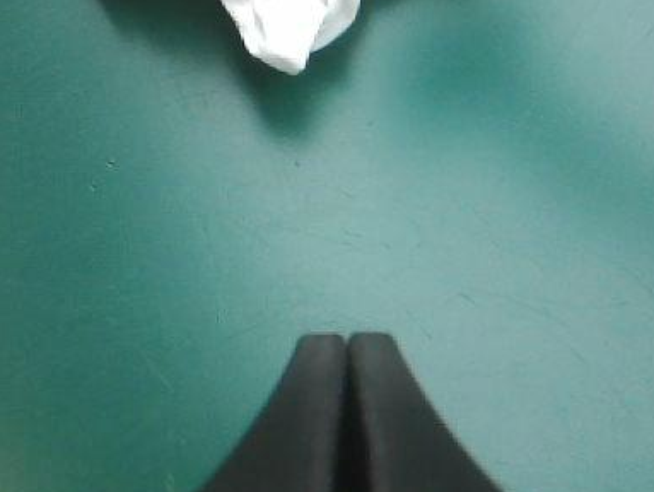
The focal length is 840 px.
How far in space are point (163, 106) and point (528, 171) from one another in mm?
179

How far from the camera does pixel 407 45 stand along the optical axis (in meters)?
0.414

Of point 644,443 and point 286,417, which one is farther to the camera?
point 644,443

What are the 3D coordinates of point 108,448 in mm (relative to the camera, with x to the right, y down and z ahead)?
(-92, 85, 370)

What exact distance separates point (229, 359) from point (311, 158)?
0.101 meters

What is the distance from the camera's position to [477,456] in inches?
14.47

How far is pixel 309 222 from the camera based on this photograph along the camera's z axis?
0.393m

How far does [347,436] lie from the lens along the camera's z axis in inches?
3.91

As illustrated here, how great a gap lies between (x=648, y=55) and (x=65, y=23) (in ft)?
0.954

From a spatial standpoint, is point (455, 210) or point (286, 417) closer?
point (286, 417)

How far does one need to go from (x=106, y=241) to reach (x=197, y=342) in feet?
0.208

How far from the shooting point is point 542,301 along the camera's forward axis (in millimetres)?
383

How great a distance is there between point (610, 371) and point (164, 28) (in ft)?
0.873

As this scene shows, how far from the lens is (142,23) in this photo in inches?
16.45

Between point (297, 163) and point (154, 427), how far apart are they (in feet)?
0.439

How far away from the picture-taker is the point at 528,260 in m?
0.388

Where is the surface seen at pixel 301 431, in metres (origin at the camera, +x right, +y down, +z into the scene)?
(-0.003, 0.019, 0.091)

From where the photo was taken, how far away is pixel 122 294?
1.265 ft

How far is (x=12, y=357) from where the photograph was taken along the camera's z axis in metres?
0.379

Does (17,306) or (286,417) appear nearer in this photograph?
(286,417)

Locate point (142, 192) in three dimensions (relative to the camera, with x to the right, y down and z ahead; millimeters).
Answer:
(-86, -25, 397)
